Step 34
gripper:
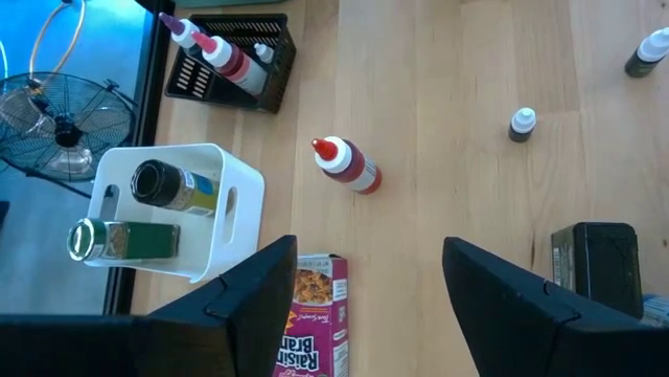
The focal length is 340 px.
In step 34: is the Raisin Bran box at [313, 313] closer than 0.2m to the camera No
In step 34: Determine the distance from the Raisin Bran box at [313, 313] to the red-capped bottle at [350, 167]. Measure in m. 0.139
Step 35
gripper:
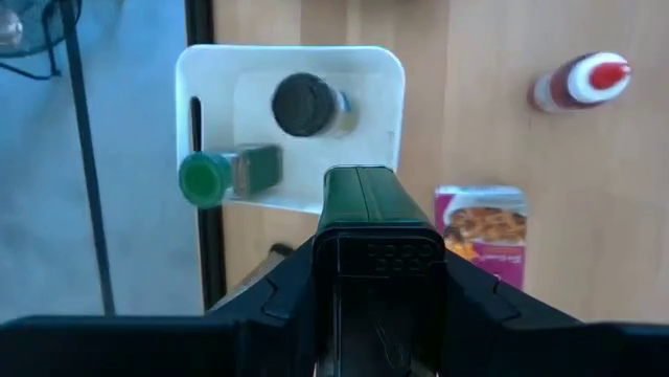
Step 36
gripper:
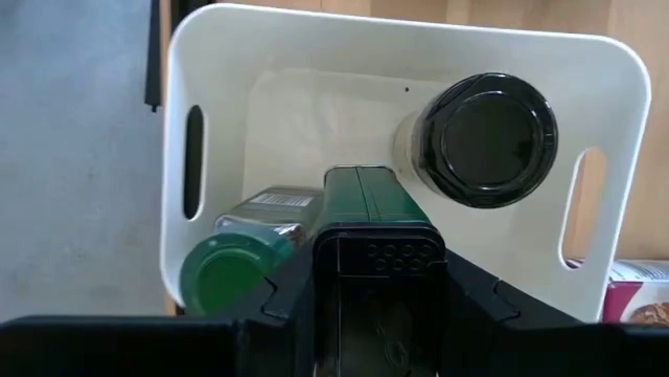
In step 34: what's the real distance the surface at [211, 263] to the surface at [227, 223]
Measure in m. 0.042
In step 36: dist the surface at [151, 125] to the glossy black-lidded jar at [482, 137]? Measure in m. 1.212
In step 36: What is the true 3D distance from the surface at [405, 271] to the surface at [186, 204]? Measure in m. 0.131
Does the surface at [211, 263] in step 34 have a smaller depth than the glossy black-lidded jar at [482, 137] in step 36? No
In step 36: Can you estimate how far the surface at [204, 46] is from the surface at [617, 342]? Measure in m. 0.164
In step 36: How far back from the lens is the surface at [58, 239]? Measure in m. 1.193
